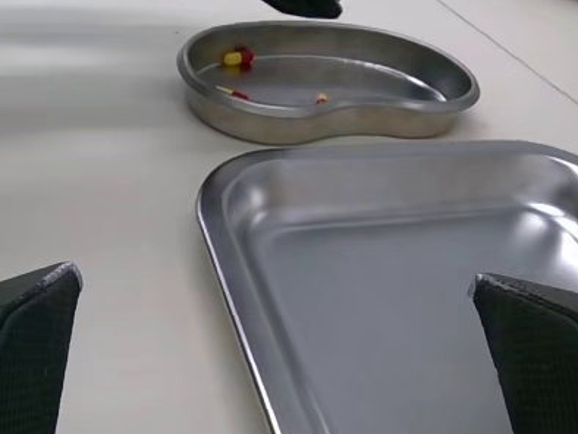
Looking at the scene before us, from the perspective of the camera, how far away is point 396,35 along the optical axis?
391 millimetres

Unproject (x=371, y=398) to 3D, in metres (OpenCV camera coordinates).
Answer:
(0.026, 0.059, 0.185)

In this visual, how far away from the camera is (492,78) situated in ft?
1.38

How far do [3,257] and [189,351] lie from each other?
0.269ft

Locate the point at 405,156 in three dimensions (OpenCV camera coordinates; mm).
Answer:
(53, -28, 271)

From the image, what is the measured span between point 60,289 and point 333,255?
0.523ft

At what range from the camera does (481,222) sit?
0.28 metres

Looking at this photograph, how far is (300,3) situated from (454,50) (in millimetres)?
181

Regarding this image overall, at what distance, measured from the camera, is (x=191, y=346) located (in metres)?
0.19

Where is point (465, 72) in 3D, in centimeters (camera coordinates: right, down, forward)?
(10.6, -8.7, 36.3)

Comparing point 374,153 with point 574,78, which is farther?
point 574,78

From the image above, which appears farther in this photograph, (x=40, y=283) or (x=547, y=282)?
(x=547, y=282)

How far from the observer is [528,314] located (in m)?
0.09

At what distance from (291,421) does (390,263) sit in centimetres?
10.2

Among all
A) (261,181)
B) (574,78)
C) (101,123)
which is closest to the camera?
(261,181)

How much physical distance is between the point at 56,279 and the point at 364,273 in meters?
0.16

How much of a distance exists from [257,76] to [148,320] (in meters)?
0.21

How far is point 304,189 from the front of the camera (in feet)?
0.83

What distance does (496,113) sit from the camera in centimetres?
37.7

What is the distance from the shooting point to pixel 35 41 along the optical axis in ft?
1.15

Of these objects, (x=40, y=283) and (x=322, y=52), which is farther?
(x=322, y=52)

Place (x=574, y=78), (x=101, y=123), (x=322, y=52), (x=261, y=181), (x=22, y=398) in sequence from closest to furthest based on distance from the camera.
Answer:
(x=22, y=398), (x=261, y=181), (x=101, y=123), (x=322, y=52), (x=574, y=78)

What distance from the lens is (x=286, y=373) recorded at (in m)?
0.17
